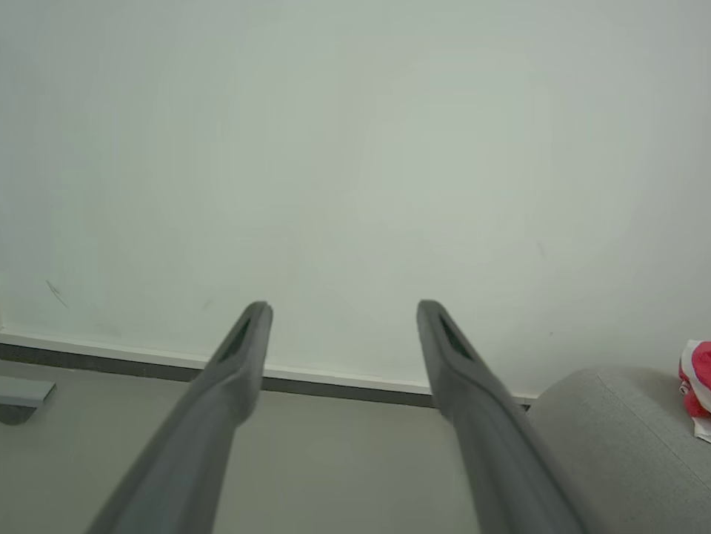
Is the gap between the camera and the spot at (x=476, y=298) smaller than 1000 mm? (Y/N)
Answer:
Y
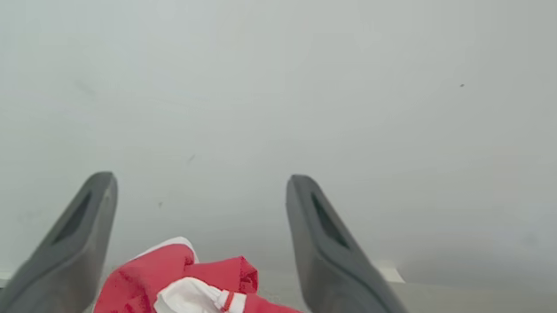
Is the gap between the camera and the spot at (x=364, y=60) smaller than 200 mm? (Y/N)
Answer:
N
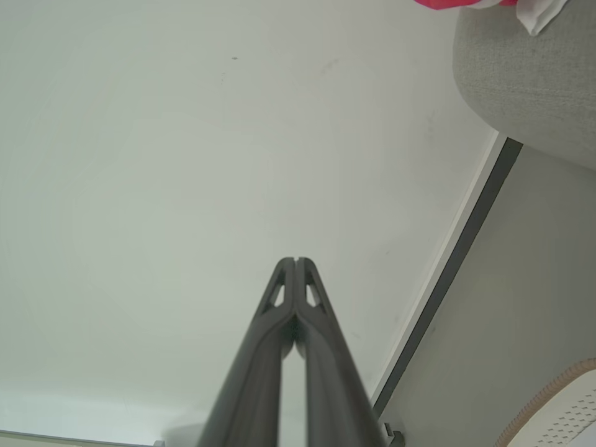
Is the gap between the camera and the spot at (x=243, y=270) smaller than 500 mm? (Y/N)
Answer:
N
